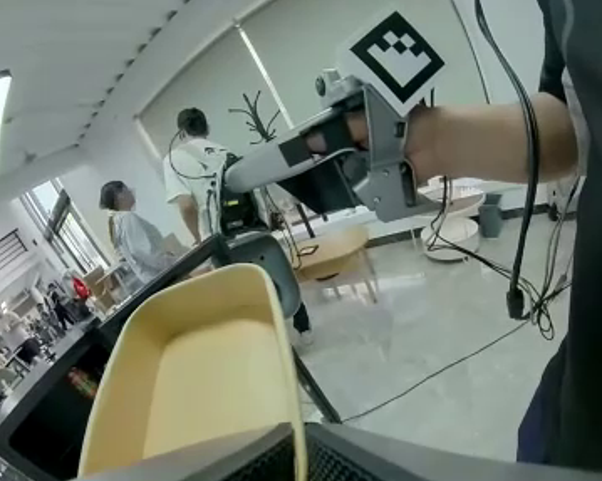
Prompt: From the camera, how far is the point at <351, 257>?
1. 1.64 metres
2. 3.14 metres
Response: 1.

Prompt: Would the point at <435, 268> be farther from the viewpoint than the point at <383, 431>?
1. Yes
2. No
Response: 1.

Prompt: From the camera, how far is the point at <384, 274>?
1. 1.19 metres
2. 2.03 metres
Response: 2.

